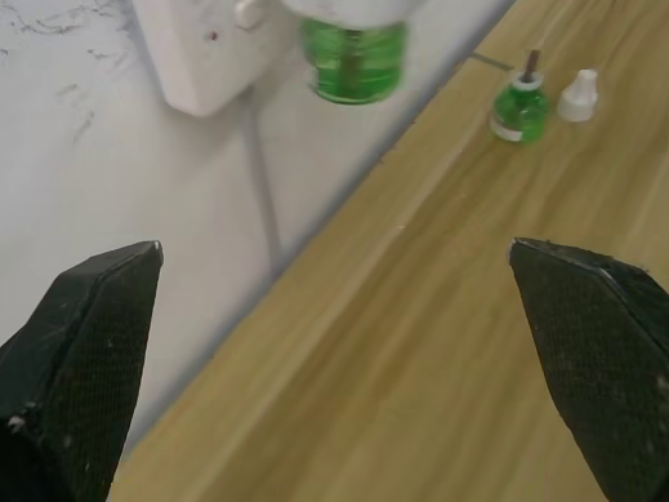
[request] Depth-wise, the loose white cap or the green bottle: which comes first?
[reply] the green bottle
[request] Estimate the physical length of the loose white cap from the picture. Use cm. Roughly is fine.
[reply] about 4 cm
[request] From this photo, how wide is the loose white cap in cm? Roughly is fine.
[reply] about 3 cm
